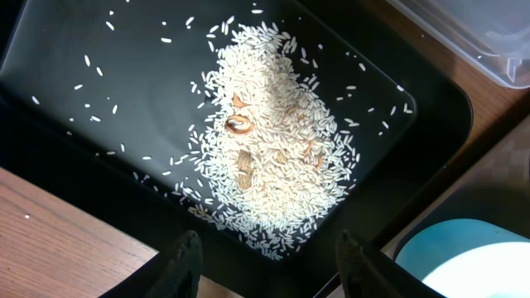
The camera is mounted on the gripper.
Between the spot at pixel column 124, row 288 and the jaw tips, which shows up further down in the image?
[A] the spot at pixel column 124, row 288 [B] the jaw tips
[A]
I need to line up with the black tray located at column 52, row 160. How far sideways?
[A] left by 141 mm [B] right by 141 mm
[A]
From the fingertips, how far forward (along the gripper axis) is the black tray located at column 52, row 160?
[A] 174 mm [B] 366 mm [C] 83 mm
[C]
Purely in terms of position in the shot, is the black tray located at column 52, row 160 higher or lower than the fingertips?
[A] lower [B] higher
[B]
